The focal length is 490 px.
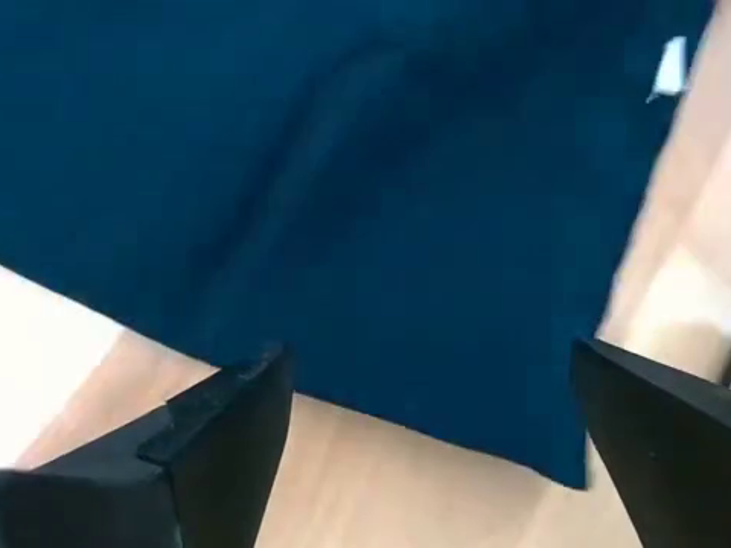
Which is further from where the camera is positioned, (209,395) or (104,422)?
(104,422)

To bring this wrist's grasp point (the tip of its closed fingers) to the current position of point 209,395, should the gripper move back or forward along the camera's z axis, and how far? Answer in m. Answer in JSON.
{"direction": "back", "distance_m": 0.031}

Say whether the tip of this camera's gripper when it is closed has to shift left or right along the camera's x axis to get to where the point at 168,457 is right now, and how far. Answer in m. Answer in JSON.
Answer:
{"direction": "left", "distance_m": 0.038}

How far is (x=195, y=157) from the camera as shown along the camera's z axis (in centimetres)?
15.9

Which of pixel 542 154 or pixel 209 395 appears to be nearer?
pixel 209 395

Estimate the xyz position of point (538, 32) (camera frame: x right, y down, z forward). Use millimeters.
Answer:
(68, -95, 192)

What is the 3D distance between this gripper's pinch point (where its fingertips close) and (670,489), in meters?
0.05

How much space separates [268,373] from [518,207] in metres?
0.13

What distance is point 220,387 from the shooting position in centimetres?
8.1

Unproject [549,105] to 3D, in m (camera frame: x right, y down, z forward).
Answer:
(0.072, -0.066, 0.190)

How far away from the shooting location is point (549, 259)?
0.18 m

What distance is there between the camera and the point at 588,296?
0.18m

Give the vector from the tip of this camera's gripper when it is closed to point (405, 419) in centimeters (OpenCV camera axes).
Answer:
(-0.1, 2.7, 5.2)

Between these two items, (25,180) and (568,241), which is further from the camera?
(568,241)

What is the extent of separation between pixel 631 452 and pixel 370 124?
0.13m

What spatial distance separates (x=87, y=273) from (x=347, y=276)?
0.256ft

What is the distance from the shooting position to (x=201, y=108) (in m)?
0.16

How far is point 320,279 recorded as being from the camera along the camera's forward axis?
0.539 ft

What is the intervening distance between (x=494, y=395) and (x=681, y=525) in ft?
0.32

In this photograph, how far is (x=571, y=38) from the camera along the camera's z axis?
0.20m

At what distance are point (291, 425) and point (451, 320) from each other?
6.4 cm

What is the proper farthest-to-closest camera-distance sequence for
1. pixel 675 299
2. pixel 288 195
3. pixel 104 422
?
pixel 675 299 > pixel 288 195 > pixel 104 422

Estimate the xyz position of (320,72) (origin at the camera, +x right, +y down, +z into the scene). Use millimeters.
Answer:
(-15, -69, 170)

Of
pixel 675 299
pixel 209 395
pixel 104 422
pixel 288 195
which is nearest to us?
pixel 209 395

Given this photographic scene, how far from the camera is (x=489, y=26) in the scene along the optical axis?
0.18 m

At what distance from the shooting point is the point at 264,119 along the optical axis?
16.5cm

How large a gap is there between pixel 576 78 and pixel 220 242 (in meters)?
0.15
